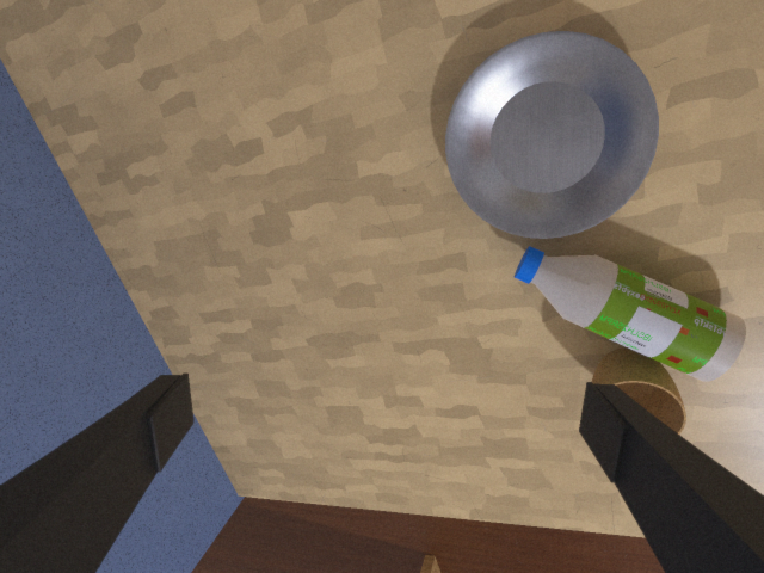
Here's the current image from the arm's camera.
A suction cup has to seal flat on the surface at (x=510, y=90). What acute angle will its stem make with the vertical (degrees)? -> 26
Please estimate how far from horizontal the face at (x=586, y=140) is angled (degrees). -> 0
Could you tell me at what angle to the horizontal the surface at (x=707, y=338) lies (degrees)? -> 31
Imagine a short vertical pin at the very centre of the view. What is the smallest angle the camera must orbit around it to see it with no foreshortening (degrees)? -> 56
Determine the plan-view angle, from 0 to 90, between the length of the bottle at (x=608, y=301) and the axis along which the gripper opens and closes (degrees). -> 17
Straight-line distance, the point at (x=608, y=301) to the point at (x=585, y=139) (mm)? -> 129
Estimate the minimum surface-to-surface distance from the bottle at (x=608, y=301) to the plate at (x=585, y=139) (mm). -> 7
